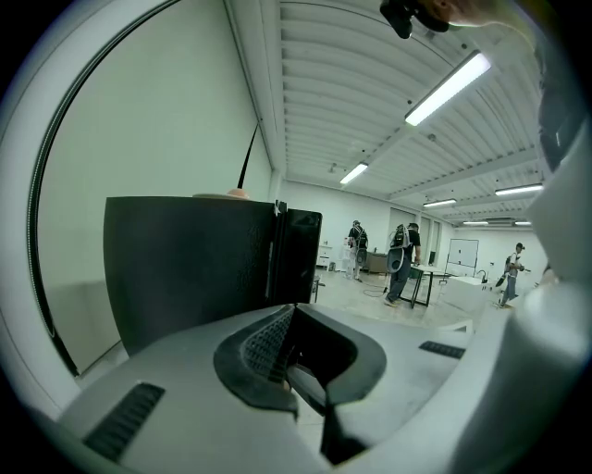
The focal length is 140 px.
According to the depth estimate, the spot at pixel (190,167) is 0.70m from the camera.
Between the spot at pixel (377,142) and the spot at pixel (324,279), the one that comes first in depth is the spot at pixel (377,142).
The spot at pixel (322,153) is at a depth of 2.83m.
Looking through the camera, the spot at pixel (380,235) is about 4.26m away.
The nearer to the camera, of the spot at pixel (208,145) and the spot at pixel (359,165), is the spot at pixel (208,145).
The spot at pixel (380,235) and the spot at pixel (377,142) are 3.09m apart.
